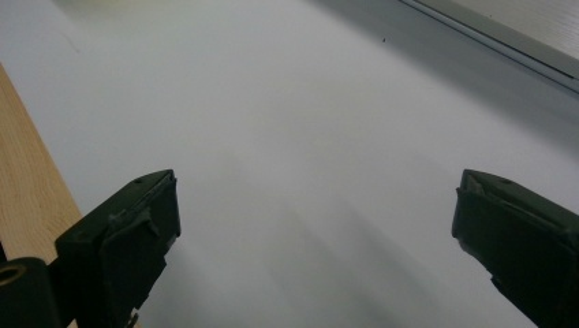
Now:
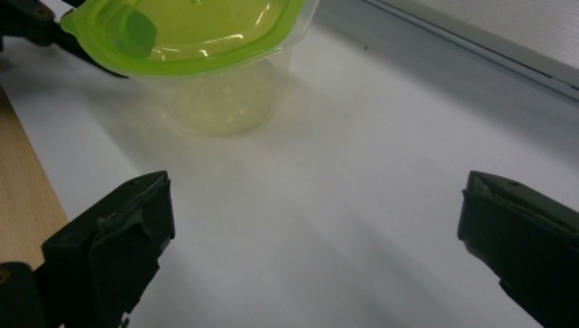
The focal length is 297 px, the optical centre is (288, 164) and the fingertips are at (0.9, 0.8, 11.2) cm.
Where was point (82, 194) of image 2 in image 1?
[91, 184]
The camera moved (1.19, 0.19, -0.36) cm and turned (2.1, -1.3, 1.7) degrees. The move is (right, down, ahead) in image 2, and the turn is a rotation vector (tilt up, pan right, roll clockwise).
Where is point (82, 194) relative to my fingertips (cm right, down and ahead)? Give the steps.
In image 1: (91, 184)
Lens distortion: small
Without the rotation = (91, 184) rotated by (-2.1, 1.3, -1.7) degrees = (101, 200)
Shift in x = 101 - 82 = 19 px
Pixels from centre = 101 - 288 = -187 px
Depth = (focal length * move right - pixels from centre * move ahead) / shift = (297 * 1.19 - (-187) * (-0.36)) / 19 = (353.43 - 67.32) / 19 = 286.11 / 19 = 15.1 cm
Right of the camera = (x - centre x) * depth / focal length = (82 - 288) * 15.1 / 297 = -10.5 cm
Down from the camera = (y - centre y) * depth / focal length = (194 - 164) * 15.1 / 297 = 1.5 cm
From the fingertips = (right, down, depth) - fingertips = (-10.5, 1.5, 15.1) - (0.9, 0.8, 11.2) = (-11.4, 0.7, 3.9) cm
Would the fingertips close on that exact spot? no
